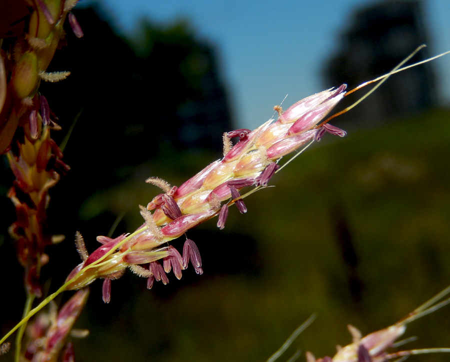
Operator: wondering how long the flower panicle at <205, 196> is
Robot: About 0.9 inches, I think.
